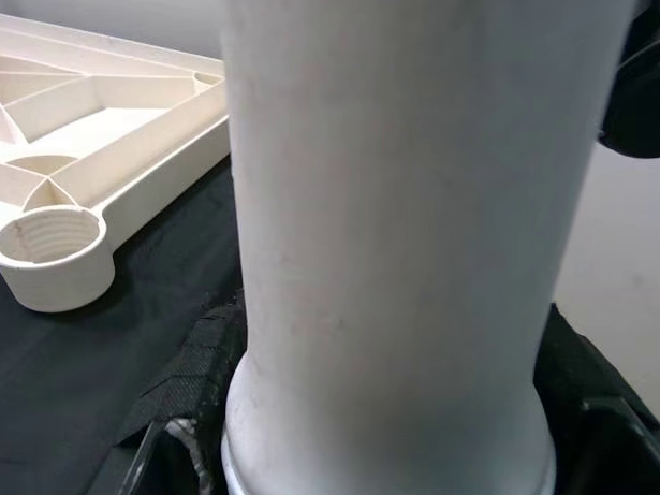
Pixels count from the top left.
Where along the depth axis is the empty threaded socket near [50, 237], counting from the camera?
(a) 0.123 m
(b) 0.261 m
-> b
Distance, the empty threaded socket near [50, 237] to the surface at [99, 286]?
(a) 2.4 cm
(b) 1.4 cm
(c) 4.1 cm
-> c
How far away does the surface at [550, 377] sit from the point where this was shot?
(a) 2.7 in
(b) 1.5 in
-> a
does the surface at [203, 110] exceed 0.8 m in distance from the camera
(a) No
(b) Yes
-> a
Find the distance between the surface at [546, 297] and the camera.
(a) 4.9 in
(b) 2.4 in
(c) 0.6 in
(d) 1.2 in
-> b
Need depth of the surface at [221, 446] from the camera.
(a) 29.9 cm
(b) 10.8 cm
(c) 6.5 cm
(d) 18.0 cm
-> c
